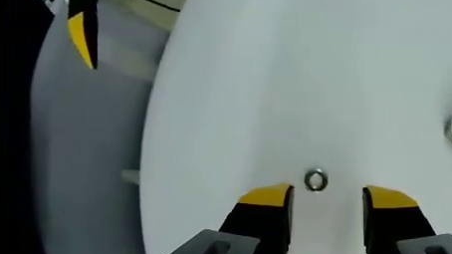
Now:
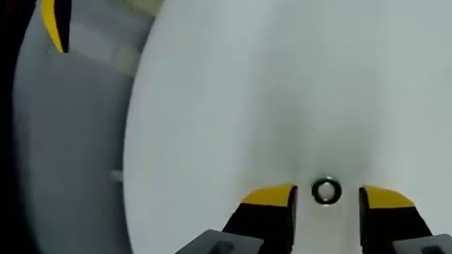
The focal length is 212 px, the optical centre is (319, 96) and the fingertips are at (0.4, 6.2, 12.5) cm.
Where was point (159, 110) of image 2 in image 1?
[177, 116]
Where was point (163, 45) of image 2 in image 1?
[180, 59]
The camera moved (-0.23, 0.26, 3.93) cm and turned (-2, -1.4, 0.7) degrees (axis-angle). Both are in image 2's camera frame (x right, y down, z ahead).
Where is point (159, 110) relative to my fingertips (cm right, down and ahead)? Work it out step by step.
In image 1: (177, 116)
Lens distortion: too large to triangulate
Estimated depth ≈ 14.1 cm
Right of the camera ≈ -13.4 cm
Down from the camera ≈ 1.2 cm
From the fingertips = (right, down, depth) - fingertips = (-13.4, 1.2, 14.1) - (0.4, 6.2, 12.5) = (-13.8, -5.0, 1.6) cm
Between the fingers? no
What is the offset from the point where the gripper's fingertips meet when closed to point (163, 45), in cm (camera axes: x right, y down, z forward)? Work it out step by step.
In image 1: (180, 59)
Lens distortion: too large to triangulate
Estimated depth ≈ 15.8 cm
Right of the camera ≈ -14.9 cm
Down from the camera ≈ -4.9 cm
From the fingertips = (right, down, depth) - fingertips = (-14.9, -4.9, 15.8) - (0.4, 6.2, 12.5) = (-15.3, -11.1, 3.3) cm
Between the fingers? no
